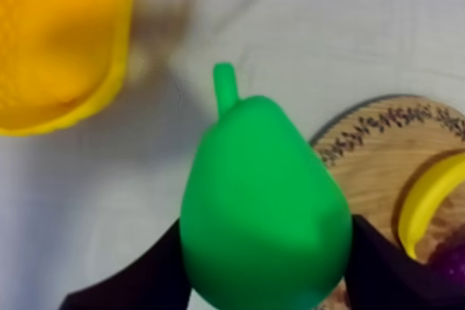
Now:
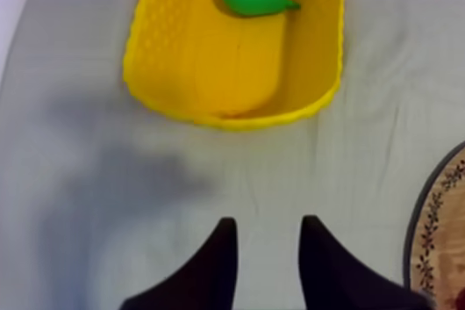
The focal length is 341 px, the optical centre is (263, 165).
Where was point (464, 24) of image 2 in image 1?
out of view
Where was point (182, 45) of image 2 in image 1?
[19, 33]
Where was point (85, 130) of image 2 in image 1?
out of view
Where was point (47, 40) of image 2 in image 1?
out of view
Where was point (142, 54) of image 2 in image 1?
out of view
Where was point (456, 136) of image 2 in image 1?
[339, 101]
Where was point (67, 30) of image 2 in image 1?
out of view
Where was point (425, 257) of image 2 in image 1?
hidden
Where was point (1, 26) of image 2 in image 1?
out of view
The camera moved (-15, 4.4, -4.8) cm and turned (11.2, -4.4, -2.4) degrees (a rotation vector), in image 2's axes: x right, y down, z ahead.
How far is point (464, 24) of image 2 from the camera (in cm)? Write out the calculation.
In image 1: out of view, so can't triangulate
Depth by eye ≈ 42.1 cm
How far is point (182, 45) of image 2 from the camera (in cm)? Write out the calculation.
In image 1: (19, 33)
Lens distortion: too large to triangulate
Depth by eye ≈ 37.8 cm
